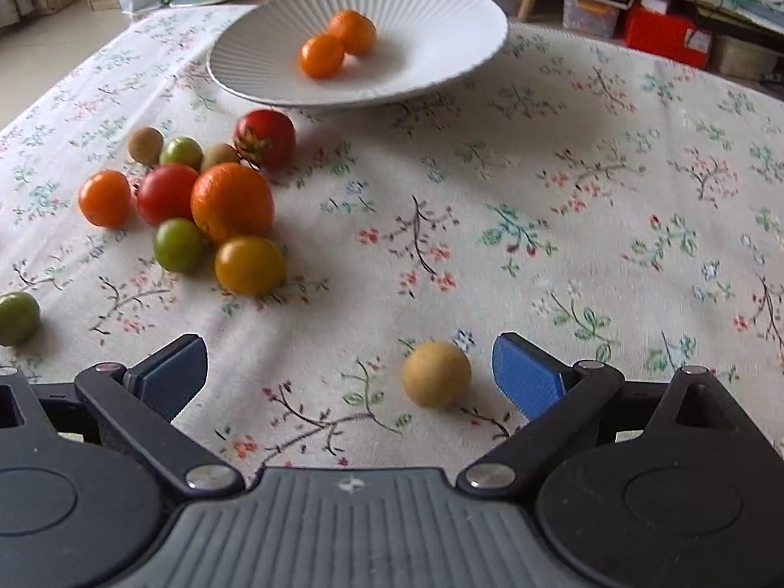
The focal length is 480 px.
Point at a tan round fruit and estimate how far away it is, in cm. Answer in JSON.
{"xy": [437, 374], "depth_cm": 16.5}
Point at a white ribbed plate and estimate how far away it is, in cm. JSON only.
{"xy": [449, 51], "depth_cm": 30.6}
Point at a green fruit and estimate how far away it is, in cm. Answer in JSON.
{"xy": [11, 318], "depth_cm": 20.2}
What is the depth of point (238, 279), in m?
0.21
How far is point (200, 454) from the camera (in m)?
0.06
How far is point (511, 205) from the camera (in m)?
0.24
